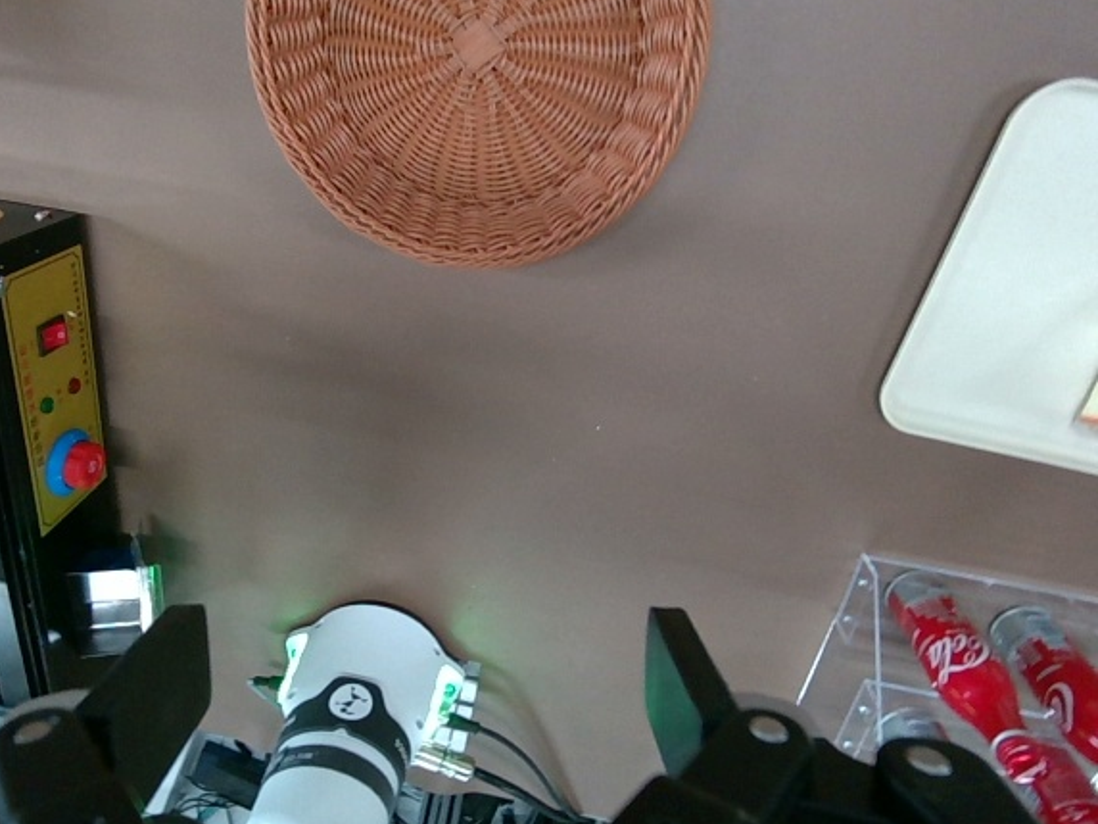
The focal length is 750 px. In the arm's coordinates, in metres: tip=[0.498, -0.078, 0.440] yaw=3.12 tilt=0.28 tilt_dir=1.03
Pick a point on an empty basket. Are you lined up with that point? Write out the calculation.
Empty basket: at (480, 70)
Spot straight below the gripper: (548, 228)
Offset right in the image ≈ -0.050 m
Offset up in the image ≈ 0.104 m
Image right, in the arm's axes = (cos(yaw), sin(yaw)) = (cos(3.12), sin(3.12)) = (-1.000, 0.022)
Image up, in the arm's axes = (-sin(yaw), cos(yaw)) = (-0.022, -1.000)
Move = offset right × image right + offset up × image up = -0.050 × (-1.000, 0.022) + 0.104 × (-0.022, -1.000) = (0.048, -0.105) m
Goal = tip + move = (0.498, -0.078) + (0.048, -0.105) = (0.546, -0.183) m
Length of the move = √(0.048² + (-0.105)²) = 0.115 m
Lined up (within 0.02 m)? 0.115 ≥ 0.02, so no
